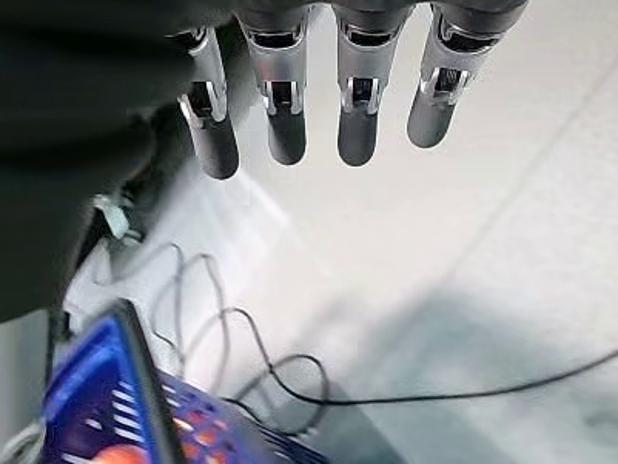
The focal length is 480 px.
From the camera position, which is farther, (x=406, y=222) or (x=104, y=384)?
(x=406, y=222)

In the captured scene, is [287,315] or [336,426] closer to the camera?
[336,426]

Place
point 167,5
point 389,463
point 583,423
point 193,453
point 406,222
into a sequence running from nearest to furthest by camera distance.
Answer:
1. point 167,5
2. point 193,453
3. point 583,423
4. point 389,463
5. point 406,222

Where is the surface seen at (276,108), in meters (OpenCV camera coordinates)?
(-0.011, -0.041, 0.171)

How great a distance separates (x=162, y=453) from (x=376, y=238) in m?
0.69

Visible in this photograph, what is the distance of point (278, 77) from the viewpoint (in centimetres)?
15.7

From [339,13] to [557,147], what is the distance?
2.346ft

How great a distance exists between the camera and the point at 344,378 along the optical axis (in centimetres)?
75.8

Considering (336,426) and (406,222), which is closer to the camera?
(336,426)

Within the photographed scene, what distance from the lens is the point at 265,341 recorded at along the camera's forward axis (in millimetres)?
955

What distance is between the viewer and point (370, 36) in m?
0.14

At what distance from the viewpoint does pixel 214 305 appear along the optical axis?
3.846ft

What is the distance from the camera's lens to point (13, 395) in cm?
6.7

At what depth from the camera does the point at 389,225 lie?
0.90m

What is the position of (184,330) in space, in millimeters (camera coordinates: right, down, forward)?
(-312, 246, 1200)

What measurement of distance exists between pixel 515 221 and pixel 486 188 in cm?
9.7

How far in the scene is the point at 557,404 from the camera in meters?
0.52

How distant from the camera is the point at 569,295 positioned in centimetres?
59.2

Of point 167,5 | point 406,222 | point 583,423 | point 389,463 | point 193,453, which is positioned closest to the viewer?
point 167,5

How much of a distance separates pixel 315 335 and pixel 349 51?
755 mm

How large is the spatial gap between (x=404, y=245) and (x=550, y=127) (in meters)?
0.29

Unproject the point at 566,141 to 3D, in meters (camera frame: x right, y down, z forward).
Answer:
(0.383, -0.134, 0.742)

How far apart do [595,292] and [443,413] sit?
0.24 m
